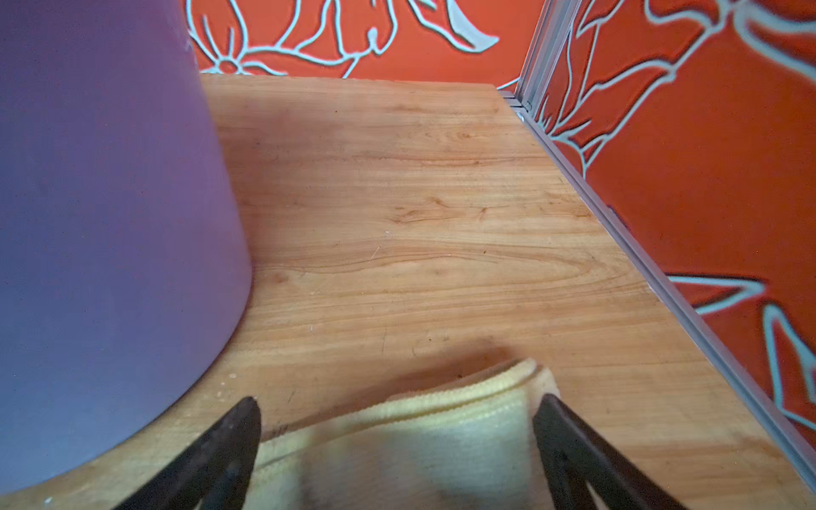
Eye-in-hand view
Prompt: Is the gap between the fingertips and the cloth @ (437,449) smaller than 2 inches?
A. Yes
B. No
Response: A

